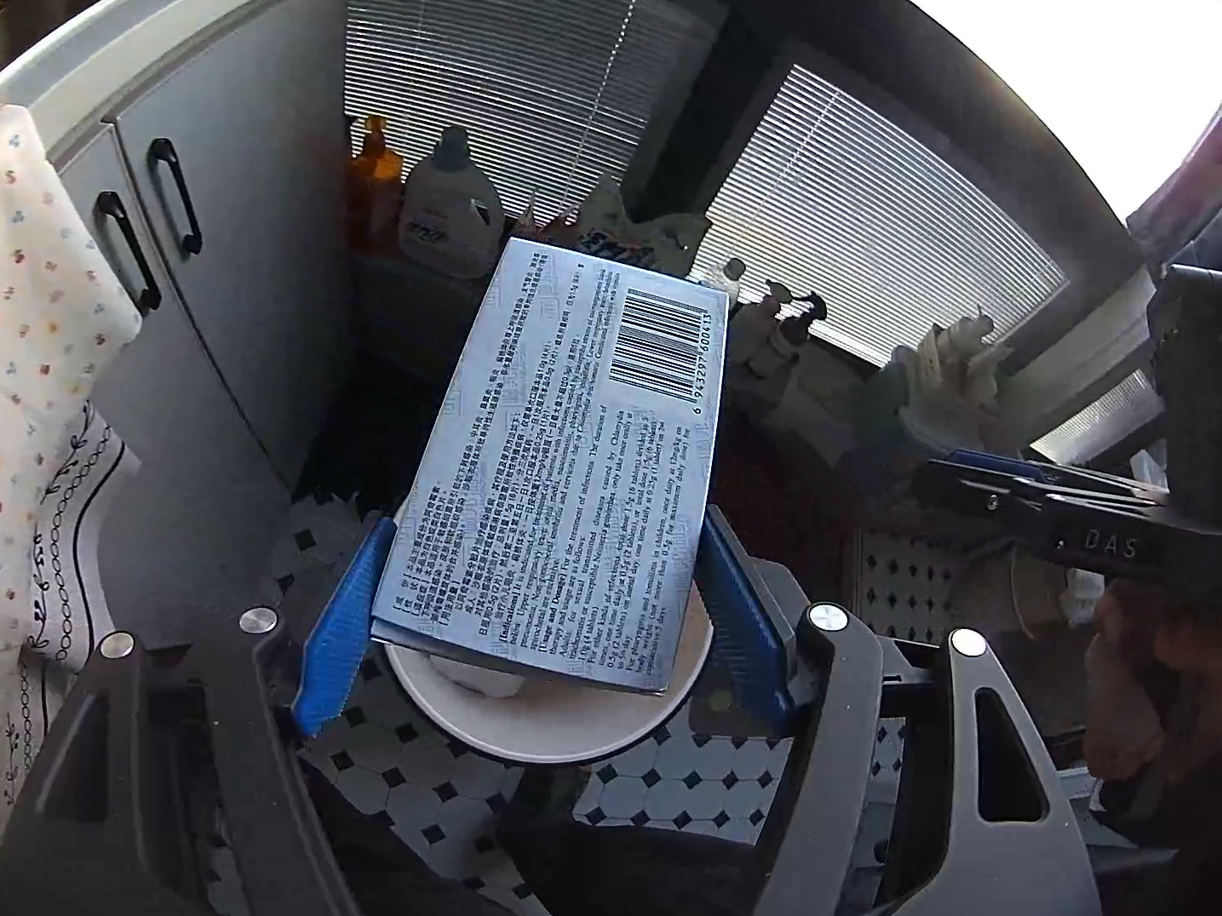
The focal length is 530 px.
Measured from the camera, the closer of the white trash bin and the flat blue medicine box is the flat blue medicine box.
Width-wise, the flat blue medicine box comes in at 2.4 in.
